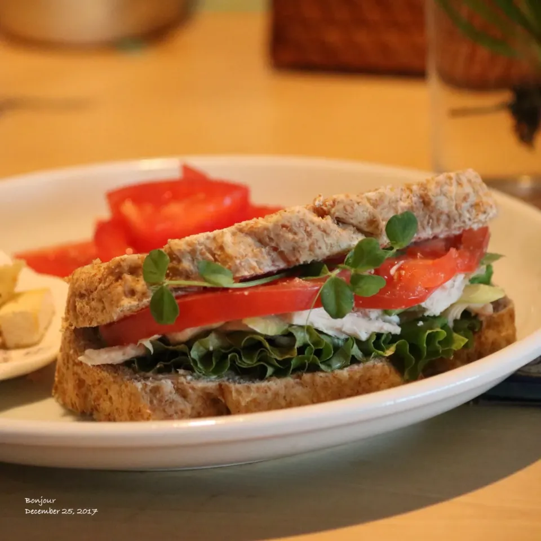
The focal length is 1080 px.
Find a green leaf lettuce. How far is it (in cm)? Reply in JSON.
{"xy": [306, 351], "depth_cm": 28.4}
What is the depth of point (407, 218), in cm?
28.4
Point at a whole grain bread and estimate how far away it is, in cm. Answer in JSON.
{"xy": [235, 397], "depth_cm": 28.3}
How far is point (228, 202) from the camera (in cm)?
36.2
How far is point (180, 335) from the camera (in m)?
0.283
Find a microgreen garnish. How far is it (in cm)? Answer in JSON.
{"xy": [328, 289], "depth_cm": 27.4}
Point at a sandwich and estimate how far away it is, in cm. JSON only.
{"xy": [289, 308], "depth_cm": 27.7}
